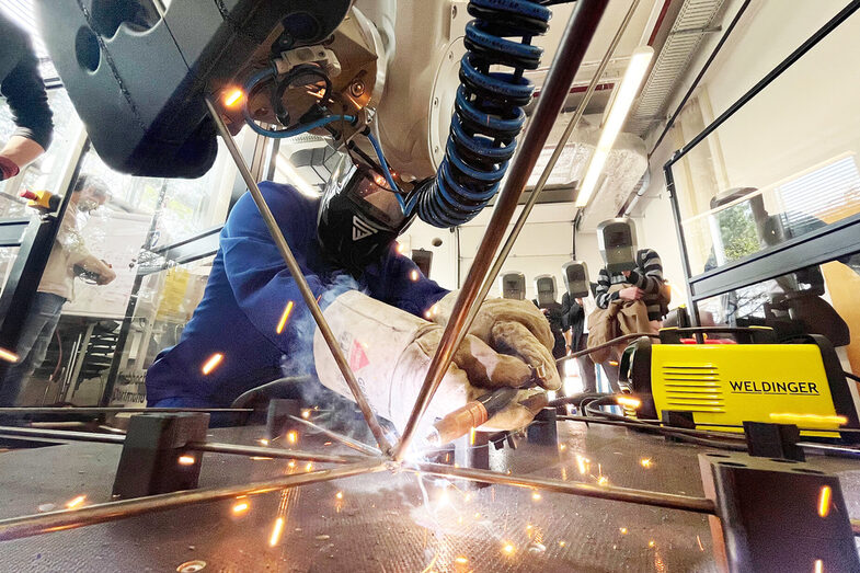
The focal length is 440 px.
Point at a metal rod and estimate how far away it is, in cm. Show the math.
Pixel: (298, 281)
Edge pixels: (206, 100), (387, 451)
Size in pixels = √((387 − 206)² + (451 − 100)²) = 395 px
Physical size ≈ 41.6 cm
Distance = focal length × physical size ÷ size in pixels = 440 × 41.6 ÷ 395 = 46.3 cm
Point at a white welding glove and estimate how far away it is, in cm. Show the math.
Pixel: (408, 363)
Edge pixels: (316, 330), (543, 404)
Size in pixels = √((543 − 316)² + (404 − 330)²) = 239 px
Physical size ≈ 32.4 cm
Distance = focal length × physical size ÷ size in pixels = 440 × 32.4 ÷ 239 = 59.6 cm
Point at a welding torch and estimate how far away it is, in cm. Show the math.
Pixel: (479, 411)
Edge pixels: (427, 442), (545, 371)
Size in pixels = √((545 − 427)² + (442 − 371)²) = 138 px
Physical size ≈ 15.7 cm
Distance = focal length × physical size ÷ size in pixels = 440 × 15.7 ÷ 138 = 50.1 cm
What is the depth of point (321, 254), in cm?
94.9
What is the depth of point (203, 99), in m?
0.41
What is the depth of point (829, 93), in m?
1.68
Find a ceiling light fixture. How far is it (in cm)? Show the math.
Pixel: (615, 121)
Edge pixels: (578, 206), (646, 46)
Size in pixels = √((646 − 578)² + (206 − 46)²) = 174 px
Physical size ≈ 101.7 cm
Distance = focal length × physical size ÷ size in pixels = 440 × 101.7 ÷ 174 = 257.2 cm
